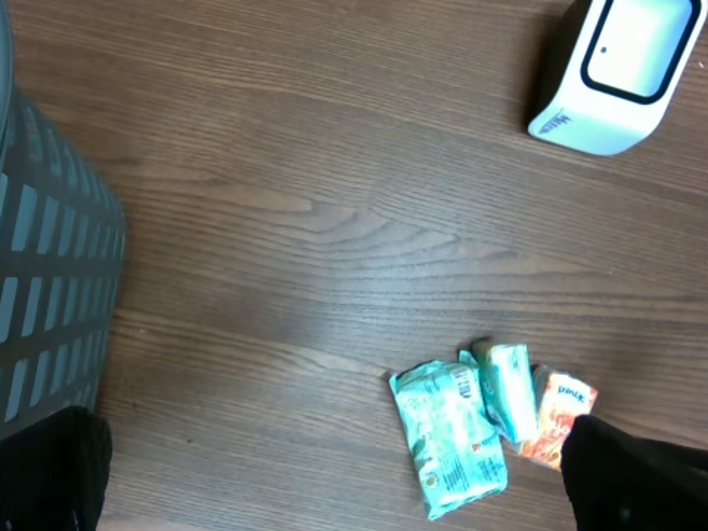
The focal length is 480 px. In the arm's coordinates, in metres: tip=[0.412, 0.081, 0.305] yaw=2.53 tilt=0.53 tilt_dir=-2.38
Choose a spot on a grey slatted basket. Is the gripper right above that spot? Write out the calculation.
Grey slatted basket: at (6, 255)
Where the gripper would land: (286, 328)
Offset right in the image ≈ -0.111 m
Offset up in the image ≈ 0.040 m
Image right, in the arm's axes = (cos(yaw), sin(yaw)) = (cos(2.53), sin(2.53)) = (-0.819, 0.574)
Image up, in the arm's axes = (-sin(yaw), cos(yaw)) = (-0.574, -0.819)
Move = offset right × image right + offset up × image up = -0.111 × (-0.819, 0.574) + 0.040 × (-0.574, -0.819) = (0.068, -0.096) m
Target = tip + move = (0.412, 0.081) + (0.068, -0.096) = (0.480, -0.015) m
Length of the move = √(0.068² + (-0.096)²) = 0.118 m
Lined up (within 0.02 m)? 0.118 ≥ 0.02, so no
